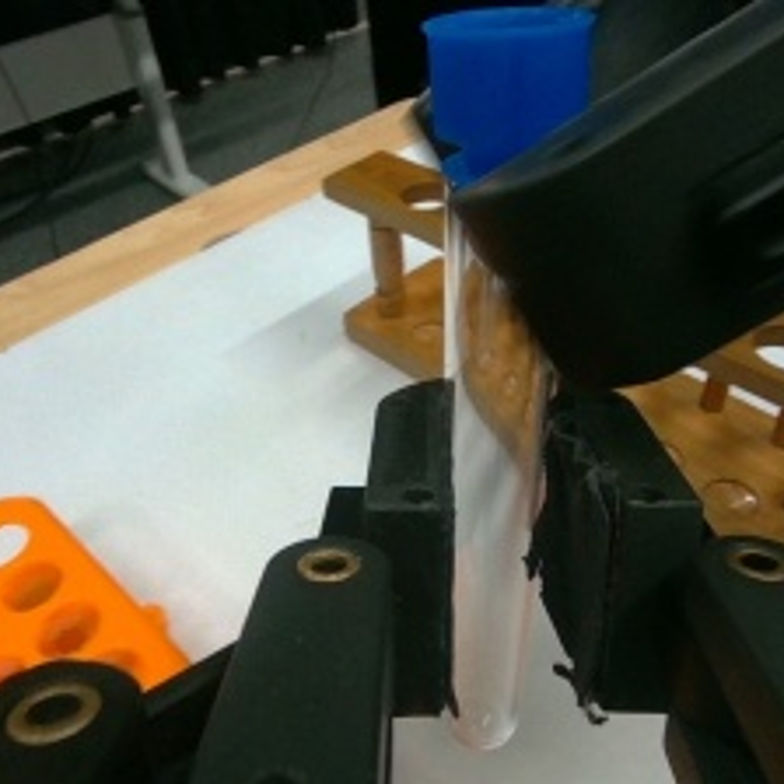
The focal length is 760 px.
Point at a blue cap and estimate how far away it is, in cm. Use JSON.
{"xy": [505, 54], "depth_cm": 5.8}
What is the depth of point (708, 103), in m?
0.058
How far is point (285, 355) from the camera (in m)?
0.371
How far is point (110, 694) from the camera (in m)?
0.060
